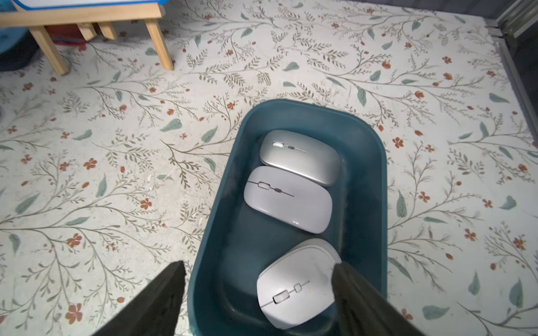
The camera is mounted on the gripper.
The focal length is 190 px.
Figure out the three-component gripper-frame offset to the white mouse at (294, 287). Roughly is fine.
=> Right 3 centimeters, down 10 centimeters, forward 5 centimeters.
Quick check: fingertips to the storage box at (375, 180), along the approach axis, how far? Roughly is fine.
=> 12 centimeters.
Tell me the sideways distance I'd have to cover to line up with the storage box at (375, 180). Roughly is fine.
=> Right 12 centimeters.
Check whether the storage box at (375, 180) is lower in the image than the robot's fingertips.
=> No.
